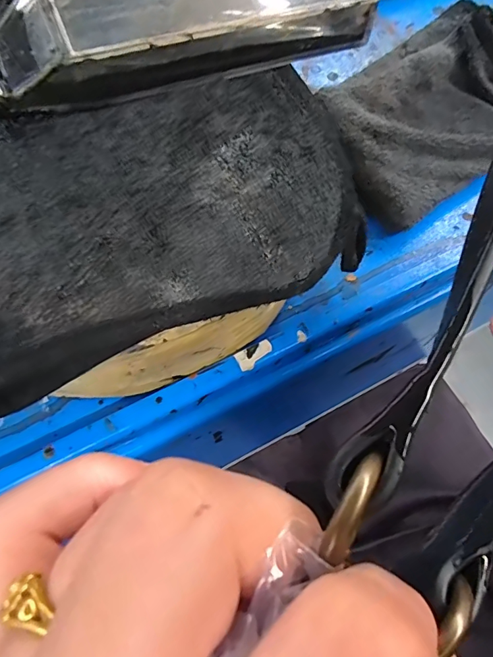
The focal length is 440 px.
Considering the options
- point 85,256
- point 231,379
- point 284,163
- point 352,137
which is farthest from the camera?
point 352,137

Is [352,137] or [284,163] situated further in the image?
[352,137]

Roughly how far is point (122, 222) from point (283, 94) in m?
0.082

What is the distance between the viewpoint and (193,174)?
143 mm

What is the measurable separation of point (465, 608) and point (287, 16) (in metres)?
0.179

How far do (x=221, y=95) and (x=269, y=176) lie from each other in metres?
0.042

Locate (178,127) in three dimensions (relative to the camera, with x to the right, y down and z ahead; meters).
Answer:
(-0.023, -0.068, 0.151)

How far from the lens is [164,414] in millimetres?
170

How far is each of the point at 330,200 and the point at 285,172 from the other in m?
0.018

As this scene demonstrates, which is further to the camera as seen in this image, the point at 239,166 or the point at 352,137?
the point at 352,137

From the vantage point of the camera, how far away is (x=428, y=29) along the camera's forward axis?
0.247m

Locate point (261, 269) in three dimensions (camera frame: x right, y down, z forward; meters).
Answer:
(0.005, -0.019, 0.140)

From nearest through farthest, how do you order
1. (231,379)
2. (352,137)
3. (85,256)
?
(85,256) → (231,379) → (352,137)

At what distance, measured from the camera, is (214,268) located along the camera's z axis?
135 millimetres

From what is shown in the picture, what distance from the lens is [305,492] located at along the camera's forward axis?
0.412 meters

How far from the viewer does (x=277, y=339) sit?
0.179 meters

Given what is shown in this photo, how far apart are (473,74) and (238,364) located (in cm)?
19.9

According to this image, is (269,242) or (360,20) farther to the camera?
(360,20)

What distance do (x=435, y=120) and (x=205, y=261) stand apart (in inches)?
6.55

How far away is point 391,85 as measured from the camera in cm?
22.2

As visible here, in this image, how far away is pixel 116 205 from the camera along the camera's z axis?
5.29 inches

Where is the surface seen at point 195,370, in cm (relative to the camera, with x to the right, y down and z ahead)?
(-2.0, 1.6, 17.7)

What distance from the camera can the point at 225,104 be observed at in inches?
6.28
